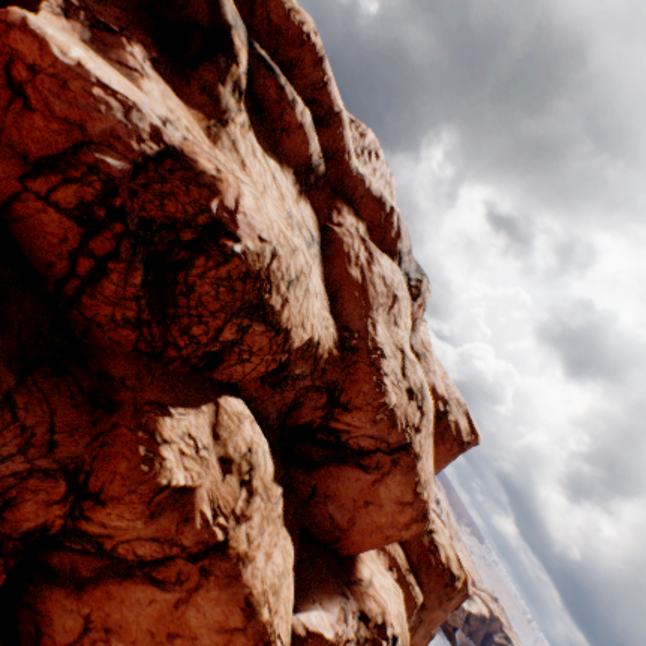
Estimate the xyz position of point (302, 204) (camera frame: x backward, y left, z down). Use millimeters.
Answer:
(-31003, 1419, -7511)

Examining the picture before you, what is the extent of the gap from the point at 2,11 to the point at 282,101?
15.1 m

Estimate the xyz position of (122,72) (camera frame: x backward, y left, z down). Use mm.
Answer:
(-21147, 8961, -11098)

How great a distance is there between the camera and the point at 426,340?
1626 inches

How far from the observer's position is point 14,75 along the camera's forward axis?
17.0m

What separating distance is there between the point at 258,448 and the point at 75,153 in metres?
15.5

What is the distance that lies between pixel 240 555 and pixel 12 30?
75.1ft

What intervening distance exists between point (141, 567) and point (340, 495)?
52.1 ft

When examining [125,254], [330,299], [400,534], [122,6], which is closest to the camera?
[125,254]

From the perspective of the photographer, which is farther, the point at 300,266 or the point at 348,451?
the point at 348,451

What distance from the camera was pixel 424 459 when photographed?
1384 inches

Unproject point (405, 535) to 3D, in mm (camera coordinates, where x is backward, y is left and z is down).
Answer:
(-35501, -6036, 15814)

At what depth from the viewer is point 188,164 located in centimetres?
1996

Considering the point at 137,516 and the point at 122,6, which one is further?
the point at 122,6

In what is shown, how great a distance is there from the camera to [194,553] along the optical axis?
20298 mm

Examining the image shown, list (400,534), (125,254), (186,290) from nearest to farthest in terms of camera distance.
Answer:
(125,254) → (186,290) → (400,534)

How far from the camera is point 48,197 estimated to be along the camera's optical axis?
1749 cm

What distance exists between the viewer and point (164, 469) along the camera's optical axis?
61.8 feet

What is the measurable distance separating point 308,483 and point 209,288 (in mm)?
18445

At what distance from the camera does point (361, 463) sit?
33.0 metres

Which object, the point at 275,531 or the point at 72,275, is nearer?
the point at 72,275

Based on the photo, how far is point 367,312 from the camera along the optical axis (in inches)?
1268

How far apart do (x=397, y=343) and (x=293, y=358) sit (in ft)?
33.7
